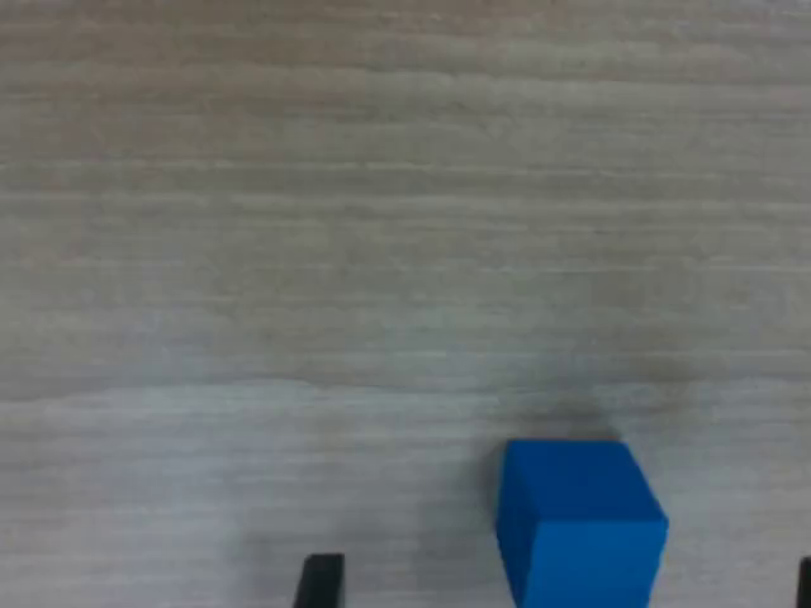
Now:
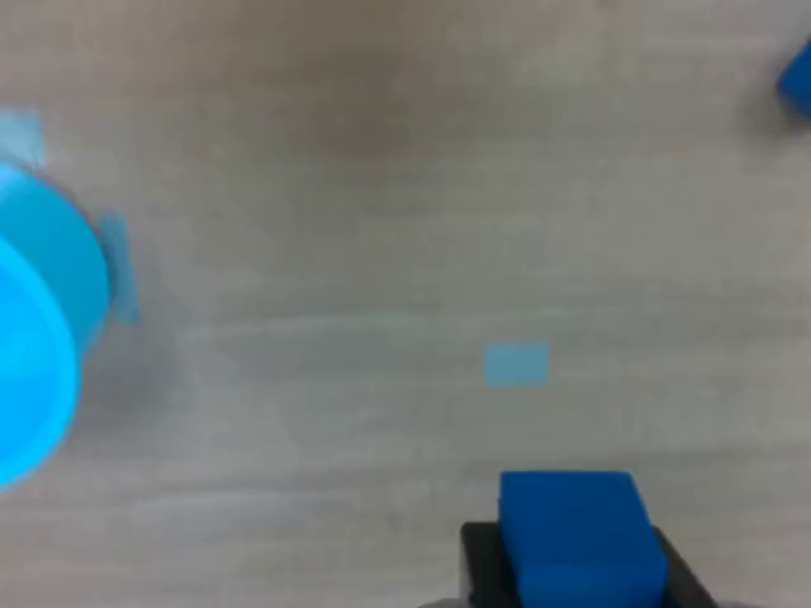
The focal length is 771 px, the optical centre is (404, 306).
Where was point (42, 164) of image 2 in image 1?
out of view
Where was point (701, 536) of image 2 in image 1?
out of view
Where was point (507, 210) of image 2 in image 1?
[564, 186]
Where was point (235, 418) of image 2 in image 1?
out of view
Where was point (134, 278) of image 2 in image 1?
out of view
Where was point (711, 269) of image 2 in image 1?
out of view
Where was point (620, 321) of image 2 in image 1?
[768, 413]
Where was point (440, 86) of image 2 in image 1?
out of view
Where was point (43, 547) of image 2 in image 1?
out of view
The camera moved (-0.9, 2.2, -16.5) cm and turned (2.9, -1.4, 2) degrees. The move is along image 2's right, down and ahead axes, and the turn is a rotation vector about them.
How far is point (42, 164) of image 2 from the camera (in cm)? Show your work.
In image 1: out of view, so can't triangulate
Depth by eye ≈ 28.3 cm
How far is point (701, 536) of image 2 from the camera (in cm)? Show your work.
In image 1: out of view, so can't triangulate
Depth by eye ≈ 37.8 cm
